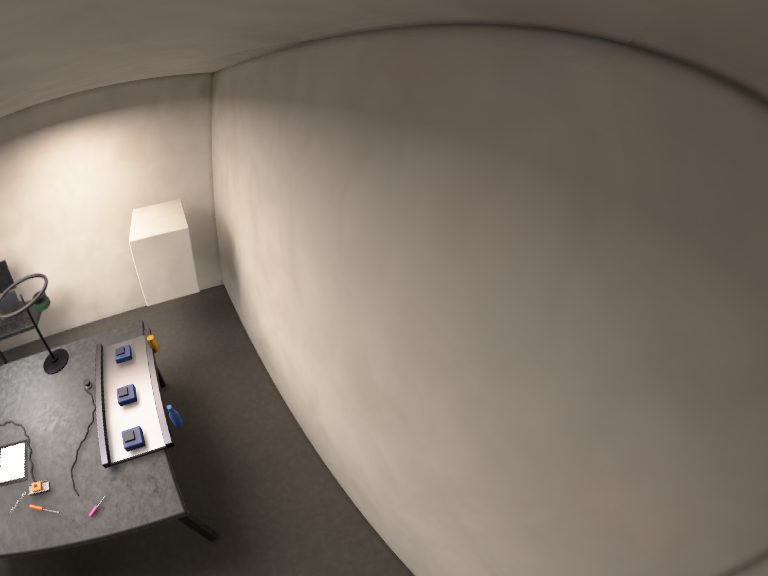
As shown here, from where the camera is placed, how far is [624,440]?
447 millimetres

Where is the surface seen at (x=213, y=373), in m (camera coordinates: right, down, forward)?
(-1.595, 0.800, 2.634)

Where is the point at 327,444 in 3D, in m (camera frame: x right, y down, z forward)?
(-0.373, 1.033, 1.921)

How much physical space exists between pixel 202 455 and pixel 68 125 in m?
3.214

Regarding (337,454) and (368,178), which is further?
(337,454)

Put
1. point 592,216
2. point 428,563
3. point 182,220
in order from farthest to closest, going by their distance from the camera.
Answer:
point 182,220
point 428,563
point 592,216

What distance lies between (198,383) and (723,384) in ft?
10.592

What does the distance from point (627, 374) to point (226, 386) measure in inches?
114.29

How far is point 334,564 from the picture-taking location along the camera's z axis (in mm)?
1510

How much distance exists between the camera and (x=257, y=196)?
176.6cm

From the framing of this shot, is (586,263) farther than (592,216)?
Yes

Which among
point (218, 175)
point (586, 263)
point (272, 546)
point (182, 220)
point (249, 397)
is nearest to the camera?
point (586, 263)

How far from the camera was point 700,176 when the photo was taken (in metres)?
0.274

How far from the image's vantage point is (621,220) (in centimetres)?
40.0

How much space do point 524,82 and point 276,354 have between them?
2.302 m

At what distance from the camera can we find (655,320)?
1.256ft

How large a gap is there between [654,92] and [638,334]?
387 millimetres

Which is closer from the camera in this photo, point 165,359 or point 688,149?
point 688,149

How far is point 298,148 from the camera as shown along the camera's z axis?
1194mm

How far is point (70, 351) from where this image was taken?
1.564 meters

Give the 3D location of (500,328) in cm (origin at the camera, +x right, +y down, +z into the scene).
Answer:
(25.0, 8.7, 65.4)

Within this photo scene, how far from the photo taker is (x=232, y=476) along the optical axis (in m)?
1.891

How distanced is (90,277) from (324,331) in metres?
3.213
